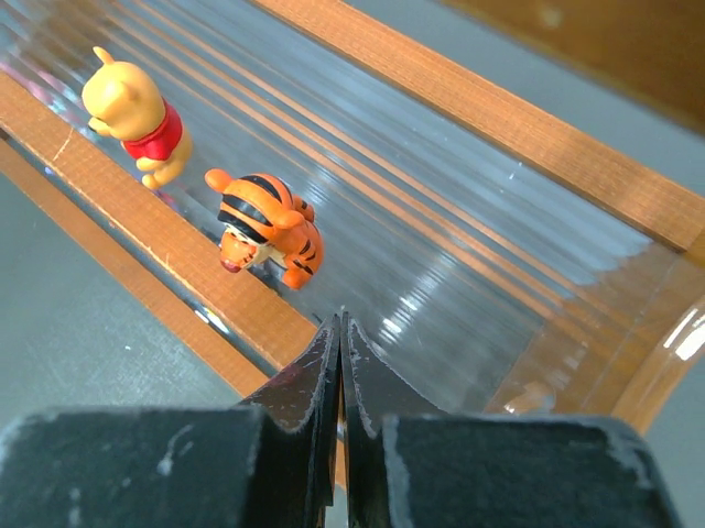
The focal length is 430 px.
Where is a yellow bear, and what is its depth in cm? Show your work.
Location: (138, 116)
Opposite edges: (109, 136), (159, 89)
Size in pixels = √((159 − 109)² + (136 − 89)²) = 69 px
Actual size ≈ 2.5 cm
Depth = focal length × actual size / size in pixels = 430 × 2.5 / 69 = 15.6 cm
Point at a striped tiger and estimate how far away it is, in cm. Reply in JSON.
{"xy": [266, 226], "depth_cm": 12.5}
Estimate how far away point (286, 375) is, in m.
0.094
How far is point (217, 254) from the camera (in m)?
0.166
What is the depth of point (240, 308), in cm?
15.8
